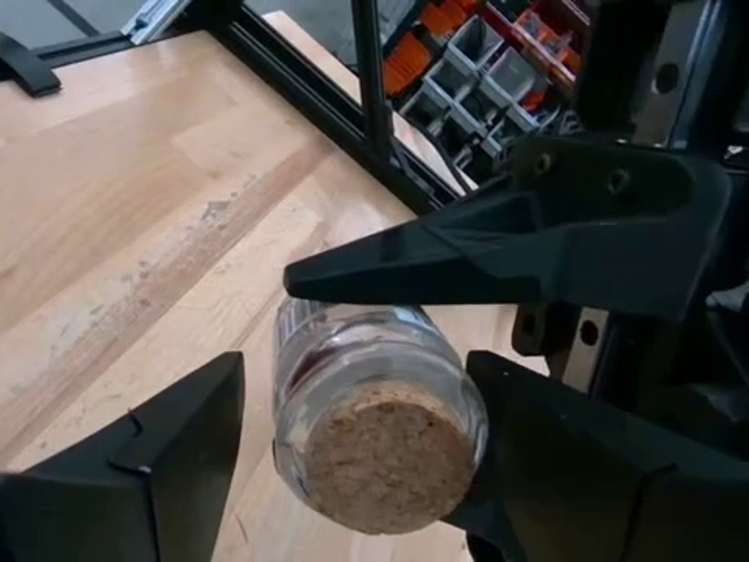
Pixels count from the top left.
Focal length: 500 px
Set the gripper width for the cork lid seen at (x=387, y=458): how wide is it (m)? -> 0.028 meters
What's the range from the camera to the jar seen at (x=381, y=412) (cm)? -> 8.0 centimeters
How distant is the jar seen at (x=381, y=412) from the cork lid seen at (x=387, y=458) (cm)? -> 0.9 centimeters
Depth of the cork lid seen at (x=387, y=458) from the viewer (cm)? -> 8.3 centimeters
